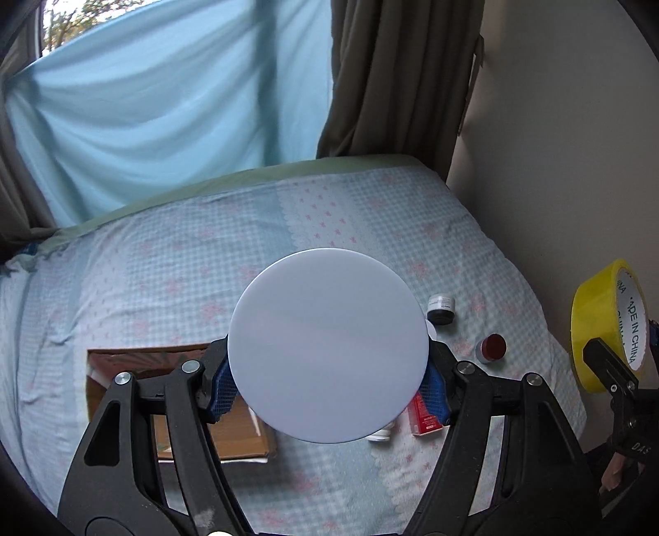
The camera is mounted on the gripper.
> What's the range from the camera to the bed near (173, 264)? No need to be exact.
approx. 0.49m
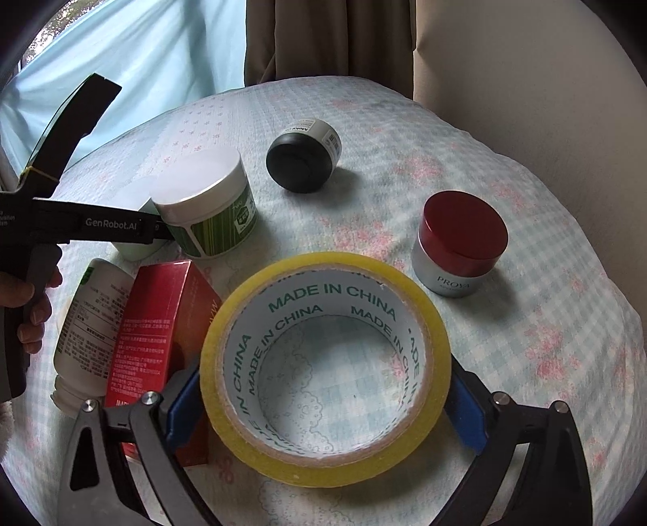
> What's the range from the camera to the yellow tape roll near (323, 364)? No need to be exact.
approx. 0.12m
